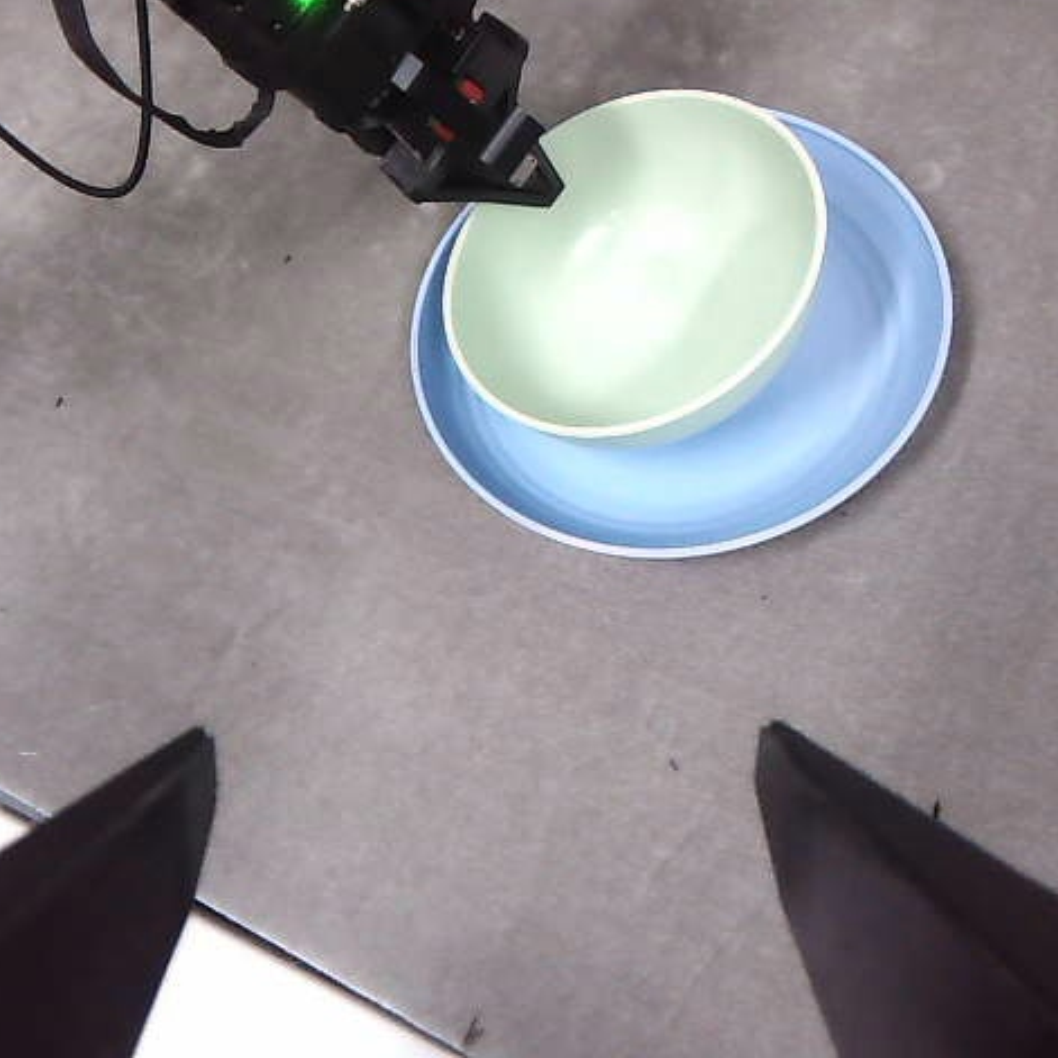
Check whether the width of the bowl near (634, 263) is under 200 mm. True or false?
true
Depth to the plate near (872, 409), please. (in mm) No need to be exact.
From the viewpoint of this photo, the plate near (872, 409) is 368 mm away.
